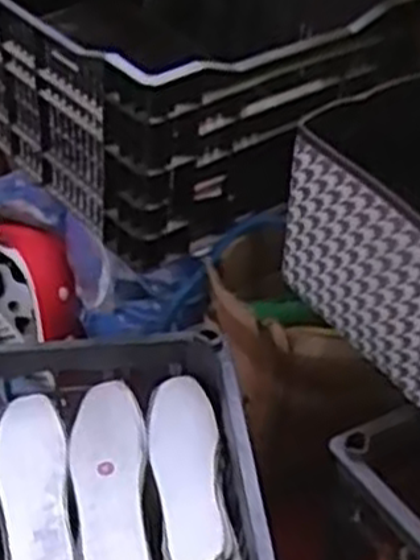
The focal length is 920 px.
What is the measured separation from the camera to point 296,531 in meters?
0.986

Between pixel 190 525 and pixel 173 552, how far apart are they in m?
0.029

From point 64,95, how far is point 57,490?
426mm

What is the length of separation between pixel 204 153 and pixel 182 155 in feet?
0.107

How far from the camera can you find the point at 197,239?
102.2cm

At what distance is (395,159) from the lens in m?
0.982

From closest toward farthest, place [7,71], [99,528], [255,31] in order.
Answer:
[99,528], [7,71], [255,31]

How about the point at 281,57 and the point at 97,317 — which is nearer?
the point at 281,57

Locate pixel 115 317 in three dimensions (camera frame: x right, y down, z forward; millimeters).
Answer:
(-115, 46, 1113)

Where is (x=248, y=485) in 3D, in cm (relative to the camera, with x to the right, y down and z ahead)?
(3.2, 17.1, 75.8)

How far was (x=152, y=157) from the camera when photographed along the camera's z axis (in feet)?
2.937

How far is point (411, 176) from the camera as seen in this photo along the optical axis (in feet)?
3.309

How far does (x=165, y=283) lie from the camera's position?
1062mm

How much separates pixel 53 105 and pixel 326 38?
30.4cm

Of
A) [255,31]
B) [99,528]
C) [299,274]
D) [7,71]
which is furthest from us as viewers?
[255,31]

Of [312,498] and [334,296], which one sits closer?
[334,296]

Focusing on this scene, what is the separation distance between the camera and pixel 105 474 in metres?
0.847

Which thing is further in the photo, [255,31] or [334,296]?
[255,31]

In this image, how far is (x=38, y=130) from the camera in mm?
1092

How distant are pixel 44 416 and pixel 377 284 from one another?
35.0 centimetres

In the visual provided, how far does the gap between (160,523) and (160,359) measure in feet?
0.591

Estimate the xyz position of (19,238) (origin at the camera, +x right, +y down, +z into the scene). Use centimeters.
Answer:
(-26.1, -5.7, 125.2)

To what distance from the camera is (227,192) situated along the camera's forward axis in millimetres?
1017
